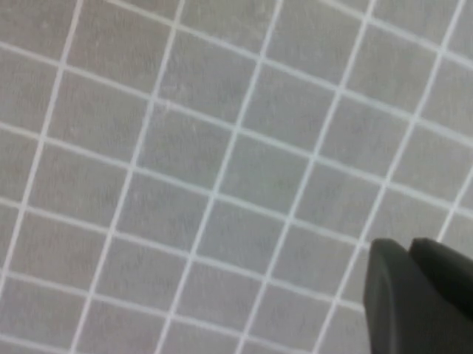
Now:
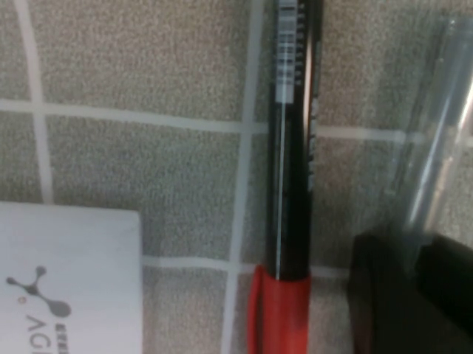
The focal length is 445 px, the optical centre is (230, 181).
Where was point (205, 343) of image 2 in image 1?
out of view
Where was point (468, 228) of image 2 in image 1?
out of view
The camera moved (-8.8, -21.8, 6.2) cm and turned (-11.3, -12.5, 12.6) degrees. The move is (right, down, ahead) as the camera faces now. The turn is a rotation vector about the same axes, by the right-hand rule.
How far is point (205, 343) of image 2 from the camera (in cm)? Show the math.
Match in image 1: out of view, so can't triangulate
Estimated depth ≈ 13.8 cm
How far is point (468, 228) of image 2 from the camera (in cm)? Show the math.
Match in image 1: out of view, so can't triangulate
Estimated depth ≈ 12.2 cm
